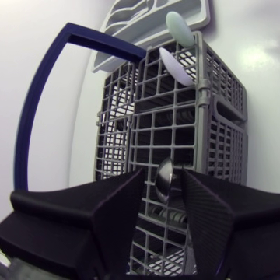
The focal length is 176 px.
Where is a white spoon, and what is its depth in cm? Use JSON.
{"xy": [173, 62], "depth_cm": 10.8}
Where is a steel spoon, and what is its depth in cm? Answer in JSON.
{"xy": [166, 175], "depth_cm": 10.2}
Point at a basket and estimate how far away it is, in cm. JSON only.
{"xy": [224, 132], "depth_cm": 14.0}
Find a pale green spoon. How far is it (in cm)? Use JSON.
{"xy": [181, 27], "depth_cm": 11.8}
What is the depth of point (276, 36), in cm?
18.4
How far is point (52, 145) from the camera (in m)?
0.579
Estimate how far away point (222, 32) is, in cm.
25.0
